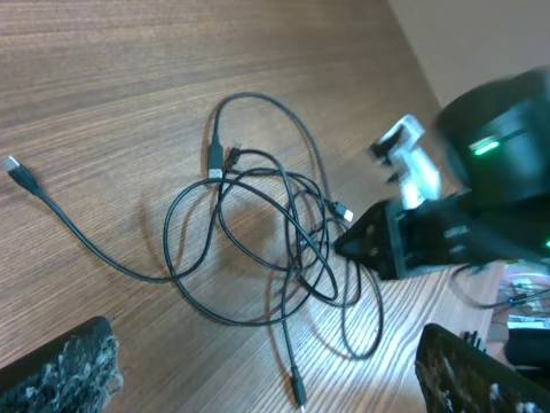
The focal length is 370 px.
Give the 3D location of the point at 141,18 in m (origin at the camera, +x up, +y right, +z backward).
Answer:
(0.180, -0.129, -0.354)

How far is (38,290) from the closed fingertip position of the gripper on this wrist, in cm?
20.4

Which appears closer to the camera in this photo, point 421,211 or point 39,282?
point 39,282

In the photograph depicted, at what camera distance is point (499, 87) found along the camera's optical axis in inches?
8.85

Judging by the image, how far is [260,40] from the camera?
1.550 feet

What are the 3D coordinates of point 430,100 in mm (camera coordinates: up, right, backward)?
(235, 344, -825)

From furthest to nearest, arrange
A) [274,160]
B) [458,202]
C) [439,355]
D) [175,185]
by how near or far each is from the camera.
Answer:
[274,160] → [175,185] → [458,202] → [439,355]

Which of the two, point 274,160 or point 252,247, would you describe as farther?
point 274,160

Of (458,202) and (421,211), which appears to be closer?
(458,202)

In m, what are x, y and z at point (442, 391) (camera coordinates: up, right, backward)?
(-0.042, 0.038, -0.084)

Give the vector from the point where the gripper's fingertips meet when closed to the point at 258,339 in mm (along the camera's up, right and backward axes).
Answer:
(-85, -13, -239)

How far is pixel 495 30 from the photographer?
75.0 centimetres

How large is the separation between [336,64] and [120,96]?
14.84 inches

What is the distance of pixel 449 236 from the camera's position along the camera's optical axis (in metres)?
0.28

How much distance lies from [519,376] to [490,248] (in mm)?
220

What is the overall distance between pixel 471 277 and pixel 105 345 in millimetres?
731

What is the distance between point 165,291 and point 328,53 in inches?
17.87

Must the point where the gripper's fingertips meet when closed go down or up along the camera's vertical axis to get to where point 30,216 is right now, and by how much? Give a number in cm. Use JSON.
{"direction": "up", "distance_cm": 2.8}

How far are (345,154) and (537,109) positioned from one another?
0.33 metres

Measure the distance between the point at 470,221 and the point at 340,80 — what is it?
1.233 feet

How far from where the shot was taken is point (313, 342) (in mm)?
377

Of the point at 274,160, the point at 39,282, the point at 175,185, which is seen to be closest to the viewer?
the point at 39,282

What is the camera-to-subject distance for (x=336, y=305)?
1.363 feet

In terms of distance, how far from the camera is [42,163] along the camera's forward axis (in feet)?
0.84

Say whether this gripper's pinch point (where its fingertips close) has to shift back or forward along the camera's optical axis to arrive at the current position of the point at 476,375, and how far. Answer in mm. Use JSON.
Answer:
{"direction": "back", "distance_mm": 24}

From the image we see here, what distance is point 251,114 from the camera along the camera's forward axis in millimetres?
419

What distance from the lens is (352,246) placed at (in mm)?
364
